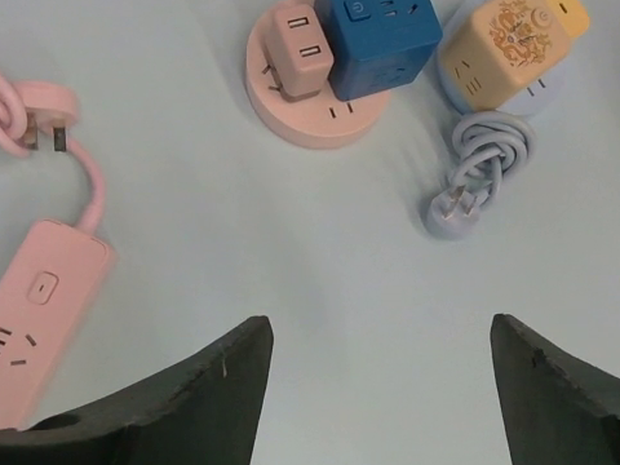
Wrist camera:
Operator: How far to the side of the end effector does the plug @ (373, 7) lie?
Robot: The arm's lateral step to align the jaws with the plug @ (373, 7) is 0.4 cm to the left.
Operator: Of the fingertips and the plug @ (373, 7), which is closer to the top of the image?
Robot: The plug @ (373, 7) is nearer the top of the image than the fingertips.
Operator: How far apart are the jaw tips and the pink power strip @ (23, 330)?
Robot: Distance from the claw tips to the pink power strip @ (23, 330) is estimated at 24.2 cm.
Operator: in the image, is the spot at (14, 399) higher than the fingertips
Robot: No.
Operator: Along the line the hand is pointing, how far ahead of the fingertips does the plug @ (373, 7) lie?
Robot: Moving straight along its axis, the tool tip reaches the level of the plug @ (373, 7) after 21.7 cm.
